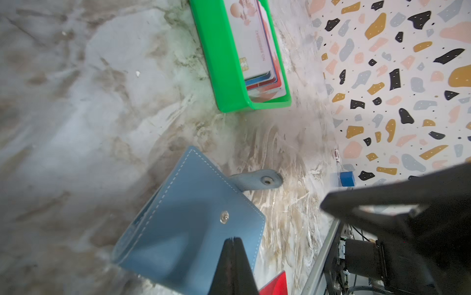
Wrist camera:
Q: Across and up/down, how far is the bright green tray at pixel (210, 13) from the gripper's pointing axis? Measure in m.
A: left: 0.019 meters and up: 0.123 meters
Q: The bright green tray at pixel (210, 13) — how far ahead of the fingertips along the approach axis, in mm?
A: about 108 millimeters
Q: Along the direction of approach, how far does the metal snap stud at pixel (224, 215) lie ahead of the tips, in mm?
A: about 18 millimeters
